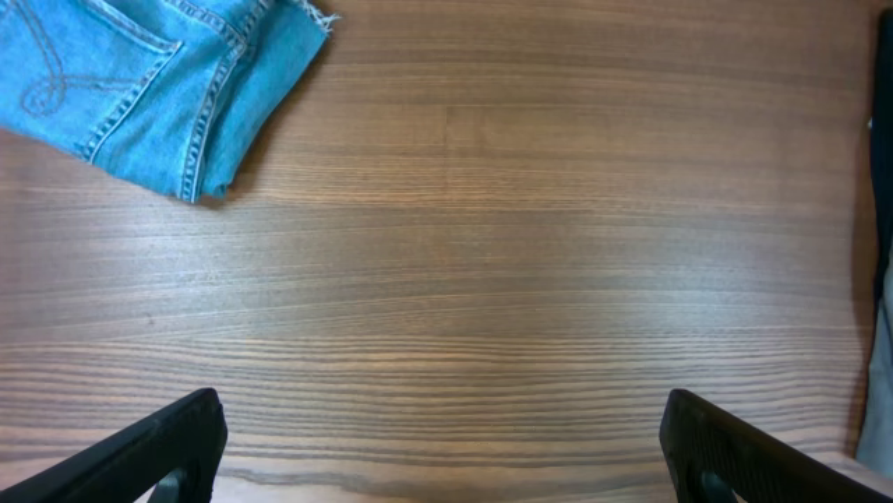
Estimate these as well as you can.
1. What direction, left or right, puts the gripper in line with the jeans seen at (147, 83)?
Left.
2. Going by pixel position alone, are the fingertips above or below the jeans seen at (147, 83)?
The fingertips appear below the jeans seen at (147, 83) in the image.
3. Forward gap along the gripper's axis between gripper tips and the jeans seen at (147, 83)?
Still 0.290 meters.
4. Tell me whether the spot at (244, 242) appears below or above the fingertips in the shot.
The spot at (244, 242) appears above the fingertips in the shot.
